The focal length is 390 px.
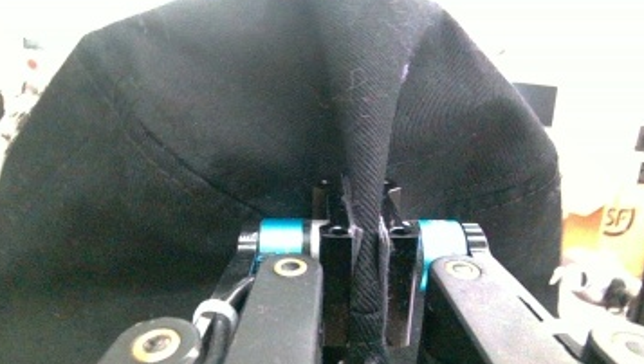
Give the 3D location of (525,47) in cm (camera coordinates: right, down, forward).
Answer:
(182.5, -120.3, 354.7)

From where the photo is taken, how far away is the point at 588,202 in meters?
3.21

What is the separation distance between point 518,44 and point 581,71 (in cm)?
57.7

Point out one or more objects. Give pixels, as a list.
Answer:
- hat (202, 136)

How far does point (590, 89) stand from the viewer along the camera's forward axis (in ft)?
11.24

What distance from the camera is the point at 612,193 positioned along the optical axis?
3.18 metres

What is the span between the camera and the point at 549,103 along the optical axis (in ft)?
11.59

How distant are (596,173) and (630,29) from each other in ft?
4.01

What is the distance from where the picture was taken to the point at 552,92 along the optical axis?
3.51 m

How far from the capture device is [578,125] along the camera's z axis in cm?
344.9

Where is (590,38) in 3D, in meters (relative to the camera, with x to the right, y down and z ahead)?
(2.301, -1.228, 3.398)

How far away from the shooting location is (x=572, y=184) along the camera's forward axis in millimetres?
3310

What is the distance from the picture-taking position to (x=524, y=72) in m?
3.59
